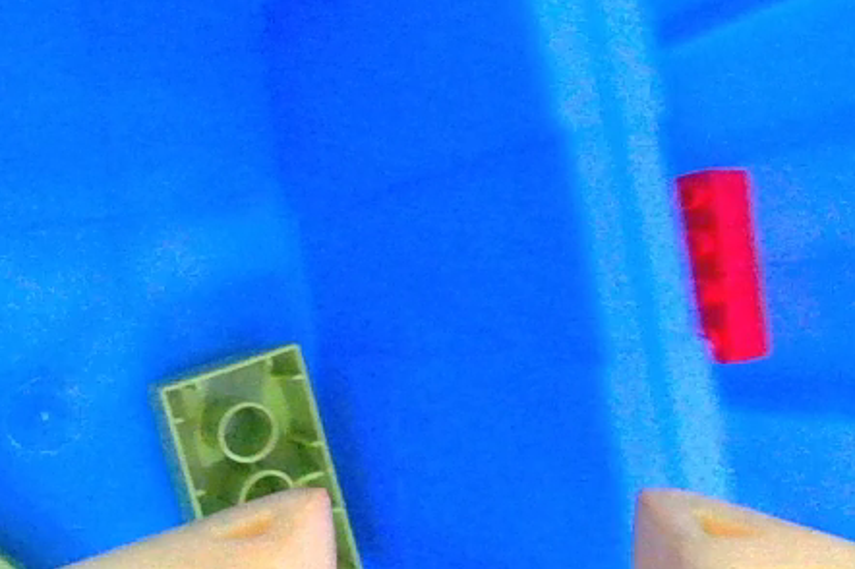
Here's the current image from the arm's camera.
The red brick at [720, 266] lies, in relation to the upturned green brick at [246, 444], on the right side of it in the image.
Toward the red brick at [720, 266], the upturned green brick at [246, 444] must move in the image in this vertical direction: up.
